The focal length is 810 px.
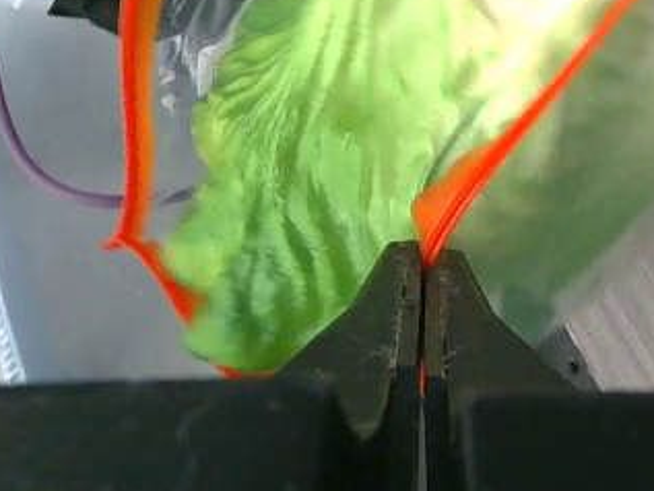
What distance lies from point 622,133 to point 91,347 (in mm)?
593

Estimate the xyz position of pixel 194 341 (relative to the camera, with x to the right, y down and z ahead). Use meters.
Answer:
(-0.028, 0.021, 0.187)

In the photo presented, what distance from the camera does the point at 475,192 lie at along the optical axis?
14.6 cm

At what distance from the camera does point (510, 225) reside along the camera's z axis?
0.155 metres

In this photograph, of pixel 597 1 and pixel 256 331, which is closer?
pixel 597 1

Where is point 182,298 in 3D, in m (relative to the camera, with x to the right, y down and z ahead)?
(-0.033, 0.012, 0.199)

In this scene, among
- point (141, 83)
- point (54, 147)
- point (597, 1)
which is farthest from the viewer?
point (54, 147)

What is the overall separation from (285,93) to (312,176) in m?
0.020

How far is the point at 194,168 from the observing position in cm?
59.8

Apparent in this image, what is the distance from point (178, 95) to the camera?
605 millimetres

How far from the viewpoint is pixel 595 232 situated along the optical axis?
164 mm

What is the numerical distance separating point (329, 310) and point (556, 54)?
0.070 m

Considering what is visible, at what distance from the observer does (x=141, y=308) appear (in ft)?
2.098

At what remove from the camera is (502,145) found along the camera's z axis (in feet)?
0.480

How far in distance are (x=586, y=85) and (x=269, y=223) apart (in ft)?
0.241

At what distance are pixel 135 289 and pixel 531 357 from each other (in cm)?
57.9

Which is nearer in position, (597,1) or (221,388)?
(221,388)

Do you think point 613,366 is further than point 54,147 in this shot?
No

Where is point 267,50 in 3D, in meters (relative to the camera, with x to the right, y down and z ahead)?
(-0.013, -0.045, 0.184)

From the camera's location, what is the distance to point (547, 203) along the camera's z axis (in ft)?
0.511

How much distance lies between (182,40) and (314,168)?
43.2 cm

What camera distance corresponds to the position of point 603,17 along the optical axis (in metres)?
0.144

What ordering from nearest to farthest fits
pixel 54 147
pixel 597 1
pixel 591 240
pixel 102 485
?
pixel 102 485 < pixel 597 1 < pixel 591 240 < pixel 54 147
